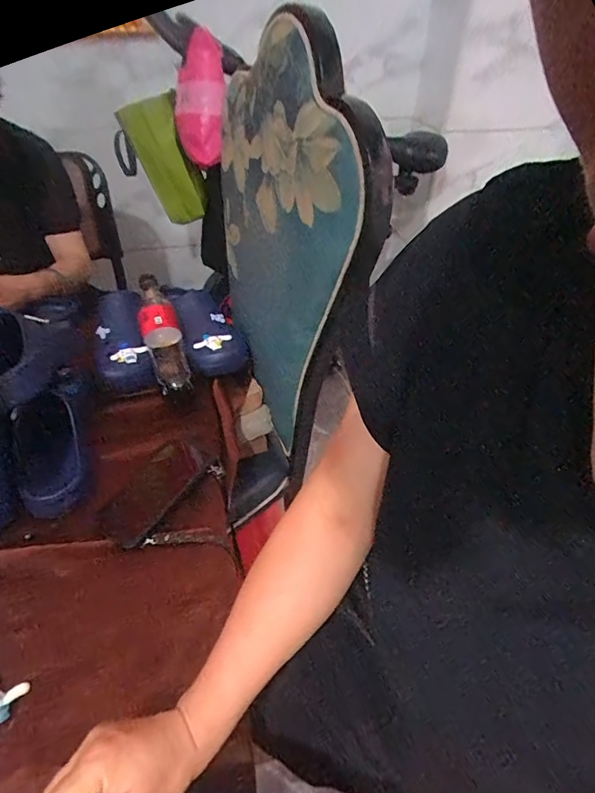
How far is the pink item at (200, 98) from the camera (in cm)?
96.5
